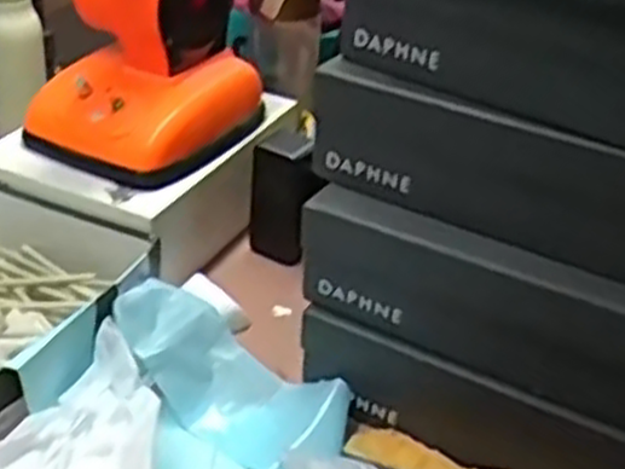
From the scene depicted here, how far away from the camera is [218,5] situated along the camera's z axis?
3.036 ft

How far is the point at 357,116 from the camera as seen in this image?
0.729 m

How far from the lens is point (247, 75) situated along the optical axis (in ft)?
3.185

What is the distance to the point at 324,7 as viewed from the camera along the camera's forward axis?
1076 millimetres

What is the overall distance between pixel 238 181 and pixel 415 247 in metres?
0.295

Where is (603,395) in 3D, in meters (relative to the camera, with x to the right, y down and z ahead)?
(0.202, 0.113, 0.698)

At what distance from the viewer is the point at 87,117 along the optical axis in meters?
0.899

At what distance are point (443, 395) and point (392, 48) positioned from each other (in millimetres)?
269

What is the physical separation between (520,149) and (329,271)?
18.0 cm

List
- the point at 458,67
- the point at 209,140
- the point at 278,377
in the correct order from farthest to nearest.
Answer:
1. the point at 209,140
2. the point at 278,377
3. the point at 458,67

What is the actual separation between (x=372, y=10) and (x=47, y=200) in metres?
0.365

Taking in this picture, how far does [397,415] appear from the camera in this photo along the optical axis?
30.88 inches

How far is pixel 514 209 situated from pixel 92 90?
42.3 centimetres

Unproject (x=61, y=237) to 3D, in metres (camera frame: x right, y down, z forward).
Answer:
(-0.268, 0.003, 0.996)

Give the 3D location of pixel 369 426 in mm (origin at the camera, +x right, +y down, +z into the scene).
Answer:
(46, 157, 795)

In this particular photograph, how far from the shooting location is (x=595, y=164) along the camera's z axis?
0.661 m

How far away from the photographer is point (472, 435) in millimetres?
776

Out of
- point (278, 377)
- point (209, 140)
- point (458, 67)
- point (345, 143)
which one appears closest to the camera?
point (458, 67)

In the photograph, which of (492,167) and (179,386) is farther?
(179,386)

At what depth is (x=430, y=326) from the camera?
0.734 meters

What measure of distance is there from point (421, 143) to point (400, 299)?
121mm

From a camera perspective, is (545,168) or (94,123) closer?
(545,168)

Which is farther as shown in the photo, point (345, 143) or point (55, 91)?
point (55, 91)
